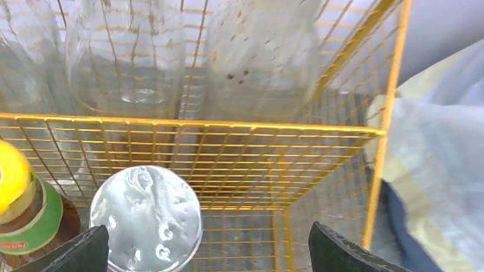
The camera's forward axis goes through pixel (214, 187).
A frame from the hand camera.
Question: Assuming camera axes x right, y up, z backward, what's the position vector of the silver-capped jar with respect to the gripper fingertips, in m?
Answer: (-0.032, 0.010, -0.039)

